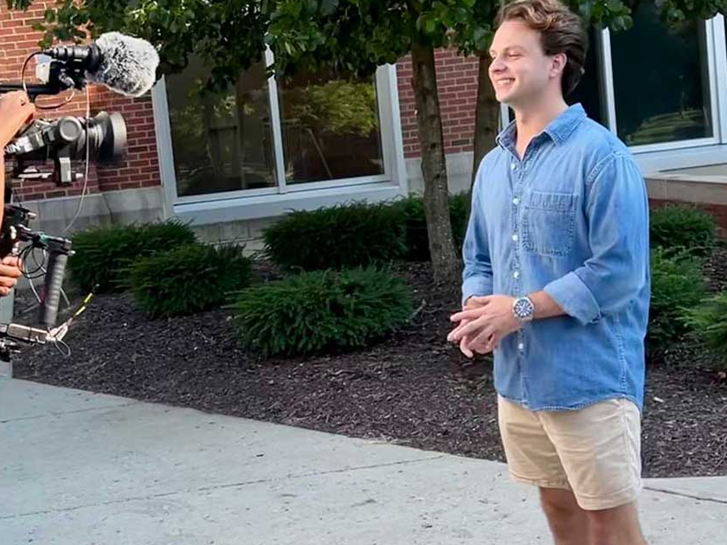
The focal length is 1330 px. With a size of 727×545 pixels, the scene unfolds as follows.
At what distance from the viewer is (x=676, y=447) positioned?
18.7ft

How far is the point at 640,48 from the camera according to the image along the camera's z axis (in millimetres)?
14218

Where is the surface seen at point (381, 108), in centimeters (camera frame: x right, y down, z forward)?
(18, -167, 1362)

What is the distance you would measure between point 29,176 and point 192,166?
35.4ft

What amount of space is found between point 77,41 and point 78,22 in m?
0.29

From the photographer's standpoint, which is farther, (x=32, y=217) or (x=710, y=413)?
(x=710, y=413)

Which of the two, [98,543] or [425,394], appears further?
[425,394]

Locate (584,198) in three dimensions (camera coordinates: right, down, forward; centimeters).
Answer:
(55, -18, 337)

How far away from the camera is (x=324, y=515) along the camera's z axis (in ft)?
16.9

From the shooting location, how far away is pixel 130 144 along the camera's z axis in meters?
13.1

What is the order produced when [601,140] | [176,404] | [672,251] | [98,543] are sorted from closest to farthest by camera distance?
[601,140]
[98,543]
[176,404]
[672,251]

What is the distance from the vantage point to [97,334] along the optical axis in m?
9.09

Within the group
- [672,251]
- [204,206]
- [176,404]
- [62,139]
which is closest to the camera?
[62,139]

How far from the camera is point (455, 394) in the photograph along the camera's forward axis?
21.8ft

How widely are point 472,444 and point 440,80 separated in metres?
7.97

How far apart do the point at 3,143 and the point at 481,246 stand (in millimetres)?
1667

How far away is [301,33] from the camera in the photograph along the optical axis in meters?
6.96

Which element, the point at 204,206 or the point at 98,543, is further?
the point at 204,206

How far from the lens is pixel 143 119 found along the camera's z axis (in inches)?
512

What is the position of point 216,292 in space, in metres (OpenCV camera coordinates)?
(-1.03, 0.14, 9.32)

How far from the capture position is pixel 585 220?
339 cm

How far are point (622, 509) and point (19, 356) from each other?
6016 mm

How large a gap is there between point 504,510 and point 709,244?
5110 mm
